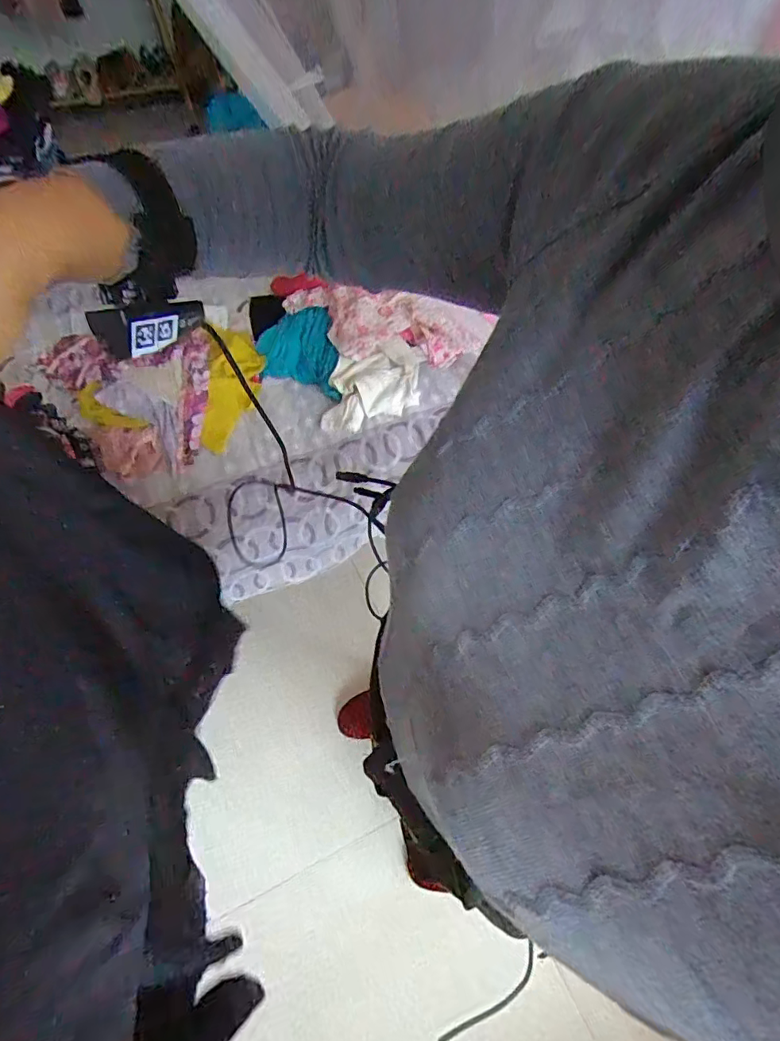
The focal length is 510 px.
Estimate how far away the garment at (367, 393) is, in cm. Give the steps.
Edge pixels: (320, 419), (419, 392)
True span ≈ 22.1 cm
Span in the image = √((419 − 320)² + (419 − 392)²) = 103 px
Distance = focal length × true span ÷ span in the image = 510 × 22.1 ÷ 103 = 109.4 cm
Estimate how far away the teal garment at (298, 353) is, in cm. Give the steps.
Edge pixels: (324, 307), (324, 395)
True span ≈ 19.5 cm
Span in the image = 395 − 307 = 88 px
Distance = focal length × true span ÷ span in the image = 510 × 19.5 ÷ 88 = 113.0 cm
